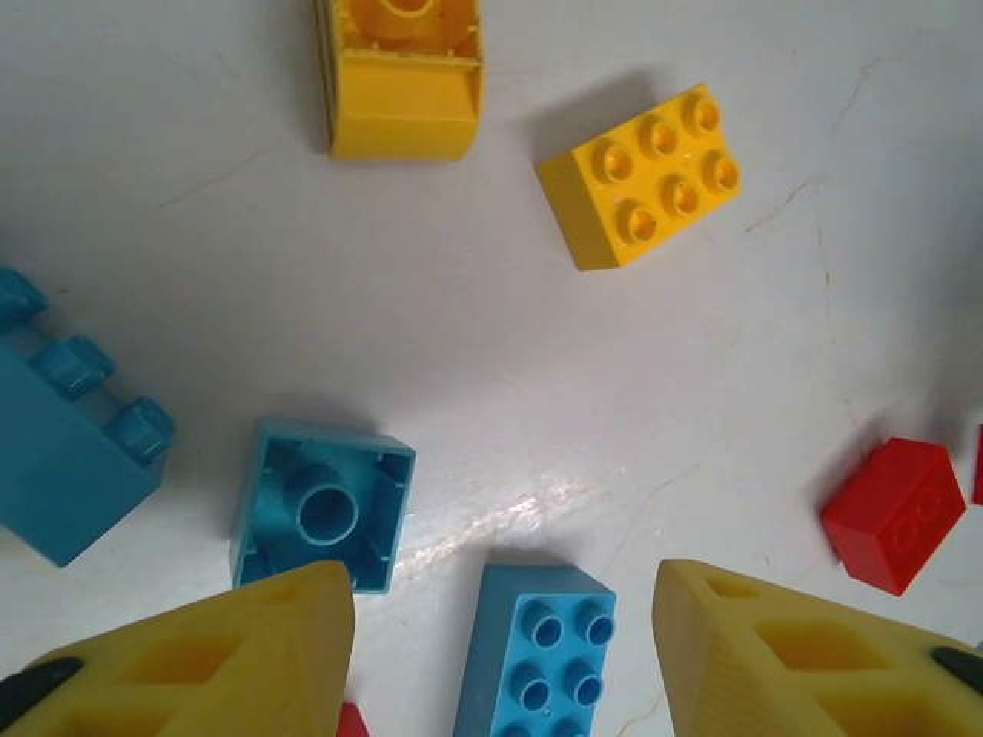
Of left or right, which half of the picture lacks the taller blue brick located at [62, 484]?
[A] left [B] right
[B] right
If the photo is rotated 90 degrees clockwise, which ends up farther left: the yellow six-stud brick located at [653, 172] or the square blue brick located at [324, 508]?
[A] the square blue brick [B] the yellow six-stud brick
[A] the square blue brick
Suppose the camera faces due south. Is the taller blue brick located at [62, 484] on the west or east side of the square blue brick located at [324, 508]?
[A] east [B] west
[A] east
Would tapping the yellow six-stud brick located at [653, 172] from the left move it closer to the middle of the image?
[A] yes [B] no
[B] no
Suppose the square blue brick located at [324, 508] were placed in the small red brick located at [894, 515]'s spot. Would it appear smaller in the camera image than it does now?
[A] no [B] yes
[B] yes
If a cloth is pulled across the picture starting from the right edge, which gets covered first: the light blue brick located at [536, 653] or the small red brick located at [894, 515]?
[A] the light blue brick [B] the small red brick
[B] the small red brick
